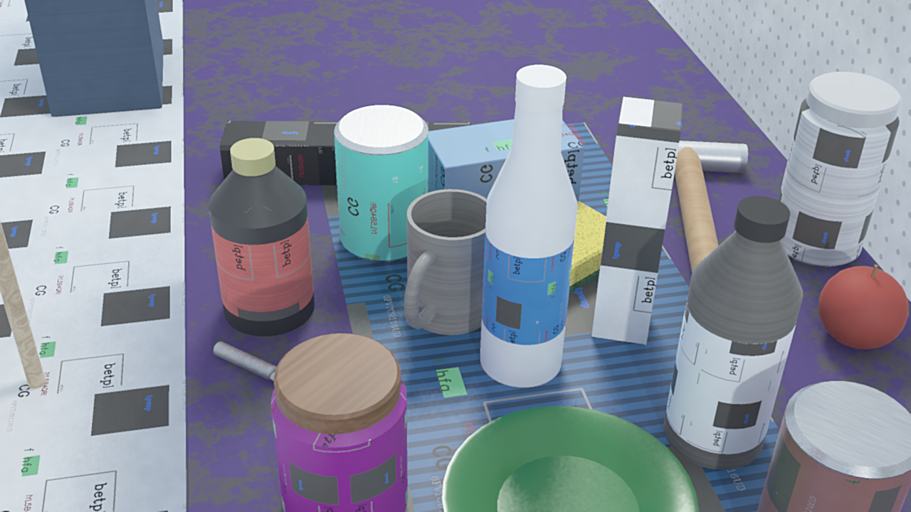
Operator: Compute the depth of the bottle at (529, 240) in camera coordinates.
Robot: 689 mm
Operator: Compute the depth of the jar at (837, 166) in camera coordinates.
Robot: 827 mm
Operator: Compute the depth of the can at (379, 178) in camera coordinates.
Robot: 830 mm
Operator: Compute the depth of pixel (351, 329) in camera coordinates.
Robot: 814 mm
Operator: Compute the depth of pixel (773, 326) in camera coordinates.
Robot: 635 mm
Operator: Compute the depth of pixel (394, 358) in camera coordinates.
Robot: 620 mm
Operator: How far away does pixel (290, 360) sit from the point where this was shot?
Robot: 617 mm
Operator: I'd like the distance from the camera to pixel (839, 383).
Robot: 614 mm
